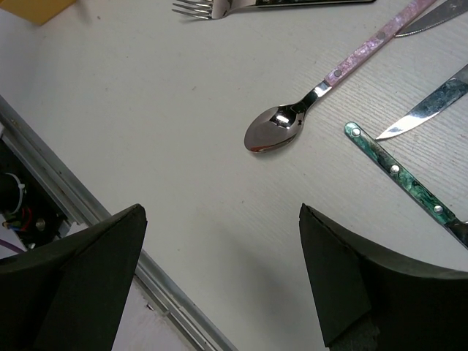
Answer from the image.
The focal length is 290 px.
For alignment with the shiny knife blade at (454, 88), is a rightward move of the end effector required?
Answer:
Yes.
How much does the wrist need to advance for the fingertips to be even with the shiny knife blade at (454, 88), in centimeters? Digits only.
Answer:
12.7
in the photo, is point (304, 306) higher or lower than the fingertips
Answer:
Lower.
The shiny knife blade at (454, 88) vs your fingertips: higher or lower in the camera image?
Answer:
Higher.
